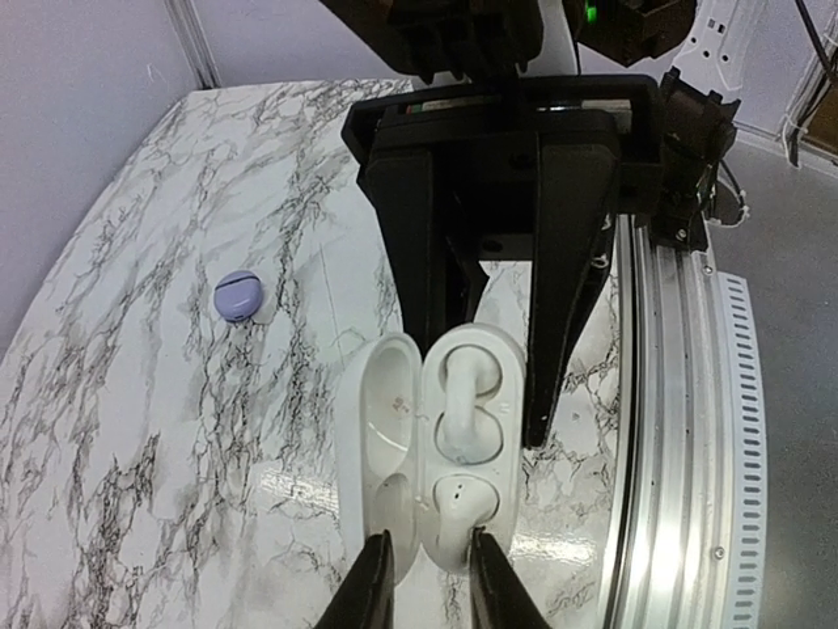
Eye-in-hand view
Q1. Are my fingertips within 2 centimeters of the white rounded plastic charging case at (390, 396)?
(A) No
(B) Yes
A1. (A) No

